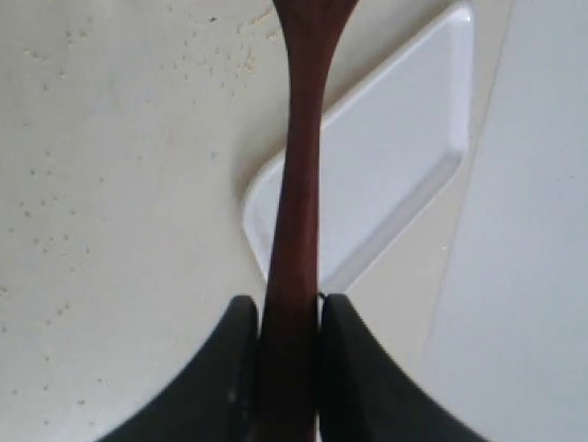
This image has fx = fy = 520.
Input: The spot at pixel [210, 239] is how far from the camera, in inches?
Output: 13.0 inches.
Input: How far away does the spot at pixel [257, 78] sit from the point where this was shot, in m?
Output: 0.298 meters.
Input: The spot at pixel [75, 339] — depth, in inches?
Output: 11.4 inches.
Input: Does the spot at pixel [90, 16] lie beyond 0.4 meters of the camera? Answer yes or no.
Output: No.
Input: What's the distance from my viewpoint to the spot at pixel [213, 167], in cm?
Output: 30.5 centimeters.
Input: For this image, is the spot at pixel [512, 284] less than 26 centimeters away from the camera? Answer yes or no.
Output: No.
